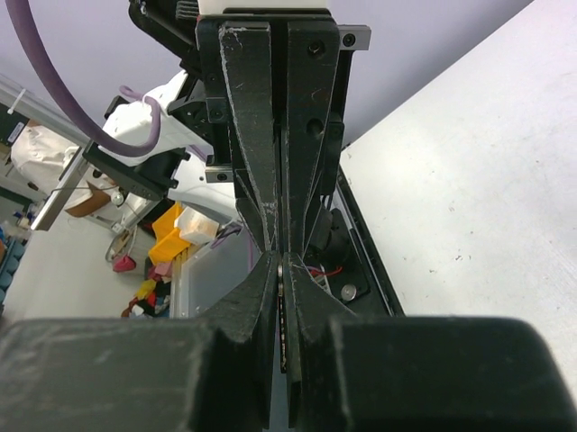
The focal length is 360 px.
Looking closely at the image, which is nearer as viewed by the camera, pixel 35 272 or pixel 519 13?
pixel 519 13

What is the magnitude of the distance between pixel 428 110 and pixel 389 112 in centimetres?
12.9

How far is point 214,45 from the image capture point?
15.2cm

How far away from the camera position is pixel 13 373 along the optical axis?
30 mm

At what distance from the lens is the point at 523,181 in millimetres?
496

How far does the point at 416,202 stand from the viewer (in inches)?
23.65

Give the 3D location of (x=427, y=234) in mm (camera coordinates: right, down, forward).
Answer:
(223, 31, 559)

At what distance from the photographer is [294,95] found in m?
0.152

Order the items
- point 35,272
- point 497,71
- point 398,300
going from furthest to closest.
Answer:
point 35,272 → point 497,71 → point 398,300

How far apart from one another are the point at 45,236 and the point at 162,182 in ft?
7.744

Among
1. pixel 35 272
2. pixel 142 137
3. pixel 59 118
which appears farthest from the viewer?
pixel 35 272

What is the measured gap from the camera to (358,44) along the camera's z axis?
0.169 m

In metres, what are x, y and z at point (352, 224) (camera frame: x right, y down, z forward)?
(0.124, 0.019, 0.675)

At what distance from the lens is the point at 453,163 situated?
0.588m

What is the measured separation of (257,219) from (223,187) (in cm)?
36.0

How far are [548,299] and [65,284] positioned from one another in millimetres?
2535

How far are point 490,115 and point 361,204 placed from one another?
0.264m

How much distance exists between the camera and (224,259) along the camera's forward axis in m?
0.907

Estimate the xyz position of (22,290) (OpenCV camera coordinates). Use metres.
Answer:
(-1.541, 0.441, 2.043)

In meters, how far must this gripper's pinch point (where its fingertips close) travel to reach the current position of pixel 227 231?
0.795

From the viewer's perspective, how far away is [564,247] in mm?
426

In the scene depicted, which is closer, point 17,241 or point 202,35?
point 202,35

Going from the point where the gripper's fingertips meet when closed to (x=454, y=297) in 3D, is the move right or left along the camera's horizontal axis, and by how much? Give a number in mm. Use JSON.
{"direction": "right", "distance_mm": 235}

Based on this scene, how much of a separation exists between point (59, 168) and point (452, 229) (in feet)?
4.375

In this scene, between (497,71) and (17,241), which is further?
(17,241)

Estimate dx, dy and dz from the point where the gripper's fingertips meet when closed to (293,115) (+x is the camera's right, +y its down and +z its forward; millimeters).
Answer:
(6, -62, 5)

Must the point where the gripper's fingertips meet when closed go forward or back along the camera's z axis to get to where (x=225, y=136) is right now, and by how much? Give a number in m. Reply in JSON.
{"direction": "forward", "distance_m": 0.053}
